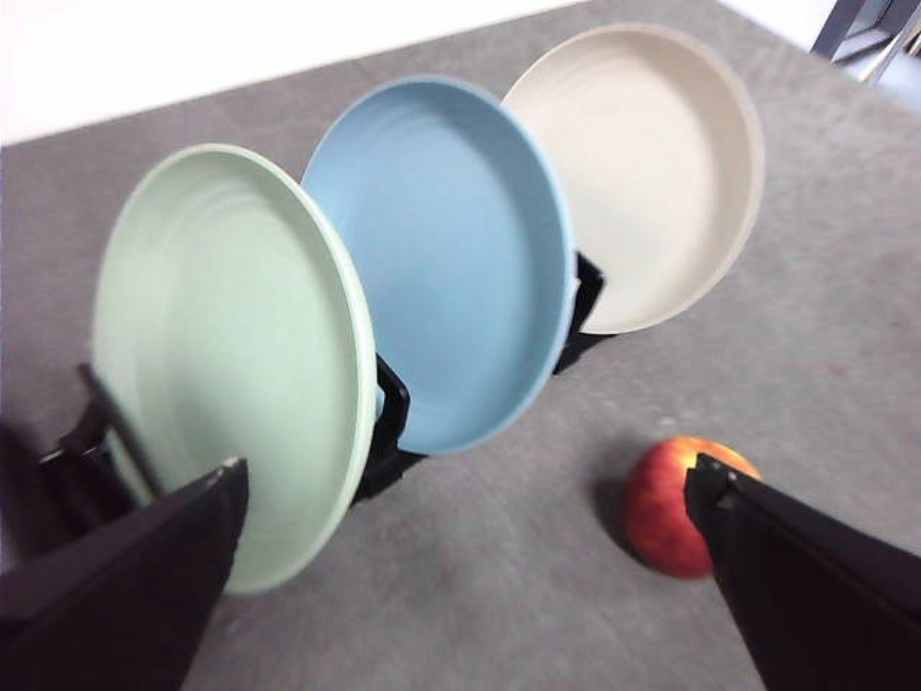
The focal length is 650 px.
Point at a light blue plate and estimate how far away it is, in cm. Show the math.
Location: (439, 195)
Opposite edges: (393, 84), (516, 415)
Apparent size = sqrt((516 - 393)**2 + (415 - 84)**2) = 353 px
True size ~ 18.6 cm
Depth = focal length * true size / apparent size = 650 * 18.6 / 353 = 34.2 cm
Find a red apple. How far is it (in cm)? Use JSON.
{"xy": [659, 529], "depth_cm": 33.7}
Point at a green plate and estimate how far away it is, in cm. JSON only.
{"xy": [235, 339], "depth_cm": 31.0}
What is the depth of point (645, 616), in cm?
35.6
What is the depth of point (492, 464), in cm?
40.8
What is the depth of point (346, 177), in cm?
38.9
